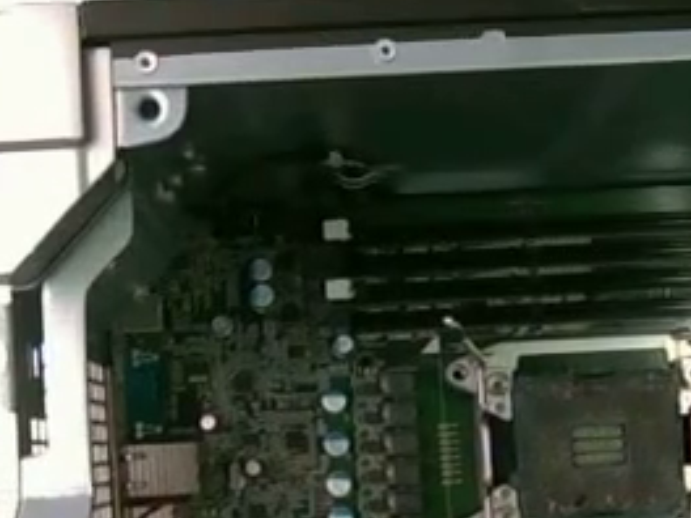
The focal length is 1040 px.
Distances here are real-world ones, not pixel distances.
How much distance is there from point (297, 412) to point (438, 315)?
6.0 cm

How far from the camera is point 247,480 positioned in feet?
1.155

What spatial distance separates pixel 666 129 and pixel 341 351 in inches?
5.01

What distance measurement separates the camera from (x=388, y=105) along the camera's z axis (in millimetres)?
254

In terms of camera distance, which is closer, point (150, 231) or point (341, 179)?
point (150, 231)

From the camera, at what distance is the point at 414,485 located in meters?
0.350

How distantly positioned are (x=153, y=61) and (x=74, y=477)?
0.090 metres

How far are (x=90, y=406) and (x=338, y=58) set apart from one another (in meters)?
0.092

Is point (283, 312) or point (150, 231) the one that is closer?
point (150, 231)

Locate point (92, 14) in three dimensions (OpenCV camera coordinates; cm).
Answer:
(-5.2, -5.0, 22.3)

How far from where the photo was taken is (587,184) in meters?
0.374

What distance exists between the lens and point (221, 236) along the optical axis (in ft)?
1.207

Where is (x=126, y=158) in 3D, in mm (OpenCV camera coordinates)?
(-47, -21, 227)

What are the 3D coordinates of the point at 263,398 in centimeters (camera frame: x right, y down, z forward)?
(-2.9, 4.9, 35.9)

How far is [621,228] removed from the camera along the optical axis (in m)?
0.372

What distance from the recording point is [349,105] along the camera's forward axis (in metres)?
0.252

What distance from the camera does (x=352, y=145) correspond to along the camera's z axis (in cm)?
30.3

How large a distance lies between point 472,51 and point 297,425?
171 mm

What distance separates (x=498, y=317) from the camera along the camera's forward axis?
0.365m

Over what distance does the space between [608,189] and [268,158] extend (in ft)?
0.430
